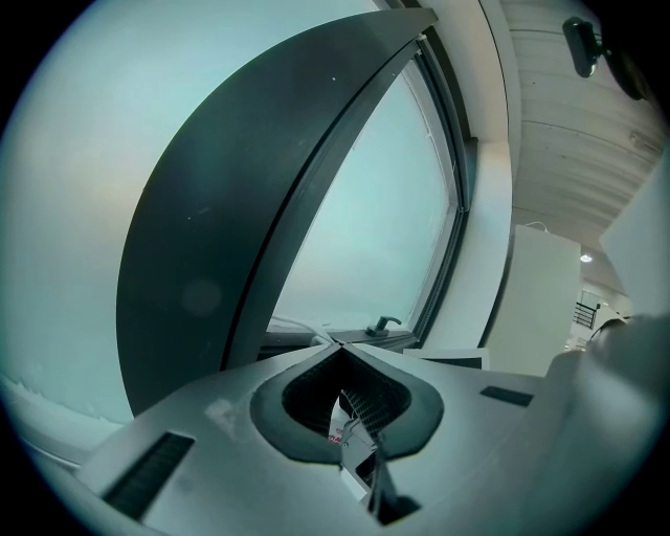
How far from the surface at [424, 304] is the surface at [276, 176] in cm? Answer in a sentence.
The actual distance between the surface at [276, 176] and the surface at [424, 304] is close to 82 cm.
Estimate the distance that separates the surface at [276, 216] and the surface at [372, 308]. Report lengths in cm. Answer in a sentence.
The actual distance between the surface at [276, 216] and the surface at [372, 308] is close to 40 cm.
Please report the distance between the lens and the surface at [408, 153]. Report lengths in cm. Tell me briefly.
The depth of the surface at [408, 153] is 38 cm.
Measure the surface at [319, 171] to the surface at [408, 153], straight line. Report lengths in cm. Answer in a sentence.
A string stretched from the surface at [319, 171] to the surface at [408, 153] would measure 41 cm.
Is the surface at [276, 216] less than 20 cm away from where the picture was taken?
yes
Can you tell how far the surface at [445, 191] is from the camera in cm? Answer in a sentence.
The z-distance from the camera to the surface at [445, 191] is 68 cm.
